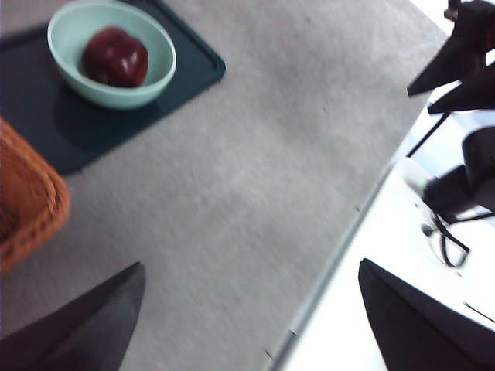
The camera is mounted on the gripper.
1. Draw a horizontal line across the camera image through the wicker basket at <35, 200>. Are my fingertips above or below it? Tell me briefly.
In the camera image, the fingertips are below the wicker basket at <35, 200>.
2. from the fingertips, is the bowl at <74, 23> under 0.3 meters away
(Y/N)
N
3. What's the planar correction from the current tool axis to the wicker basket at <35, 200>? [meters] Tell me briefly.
It's 0.169 meters left and 0.035 meters down.
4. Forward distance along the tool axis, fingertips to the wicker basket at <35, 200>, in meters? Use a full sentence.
Depth-wise, along the approach, the wicker basket at <35, 200> lies in front of the fingers by 0.146 meters.
